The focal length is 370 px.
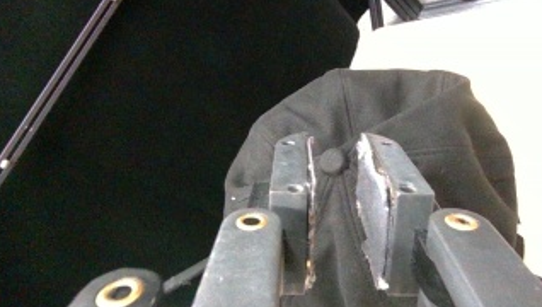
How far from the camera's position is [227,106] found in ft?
4.46

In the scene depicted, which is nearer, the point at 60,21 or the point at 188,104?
the point at 60,21

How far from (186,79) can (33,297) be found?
80.6cm

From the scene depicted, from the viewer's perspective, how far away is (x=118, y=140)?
3.946 feet

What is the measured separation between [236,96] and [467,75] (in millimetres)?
973

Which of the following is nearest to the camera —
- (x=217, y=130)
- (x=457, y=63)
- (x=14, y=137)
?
(x=457, y=63)

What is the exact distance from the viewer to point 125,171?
4.037ft

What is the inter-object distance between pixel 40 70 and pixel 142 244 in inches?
24.41

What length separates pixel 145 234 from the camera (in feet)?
4.25

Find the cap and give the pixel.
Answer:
[442,130]

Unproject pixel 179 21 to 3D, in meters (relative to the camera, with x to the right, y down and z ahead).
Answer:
(-0.298, -0.436, 1.230)

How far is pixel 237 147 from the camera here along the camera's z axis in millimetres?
1406

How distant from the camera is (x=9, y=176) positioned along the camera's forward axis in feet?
3.55

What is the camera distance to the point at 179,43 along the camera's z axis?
1.24m

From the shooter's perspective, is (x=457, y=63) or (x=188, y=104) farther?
(x=188, y=104)

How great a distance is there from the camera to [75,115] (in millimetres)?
1134

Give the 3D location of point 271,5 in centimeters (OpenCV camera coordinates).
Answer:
(0.5, -55.7, 138.1)

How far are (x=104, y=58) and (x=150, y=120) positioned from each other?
0.23 metres
